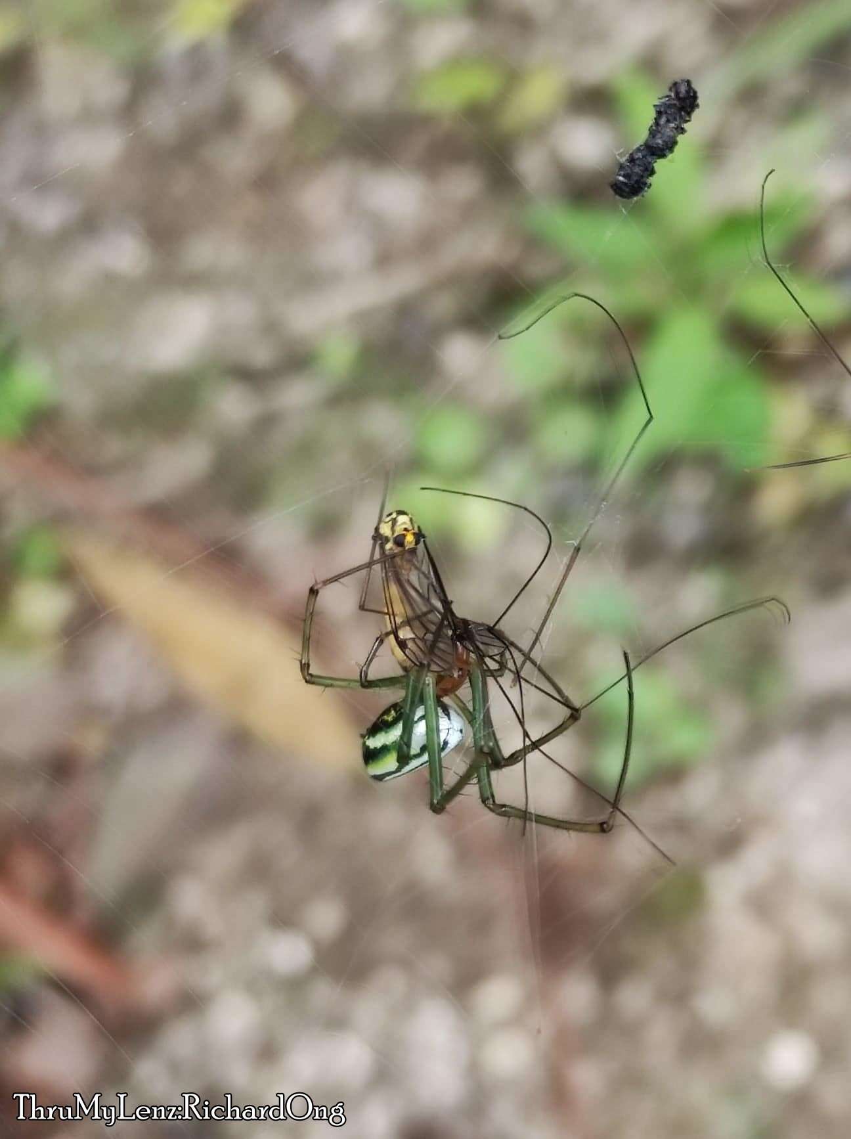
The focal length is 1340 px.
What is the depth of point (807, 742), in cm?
23.7
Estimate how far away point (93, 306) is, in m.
0.23
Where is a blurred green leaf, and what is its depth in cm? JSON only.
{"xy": [698, 393], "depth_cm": 20.9}
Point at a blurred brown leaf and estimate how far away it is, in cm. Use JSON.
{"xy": [220, 649], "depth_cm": 23.4}
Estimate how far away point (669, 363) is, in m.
0.21
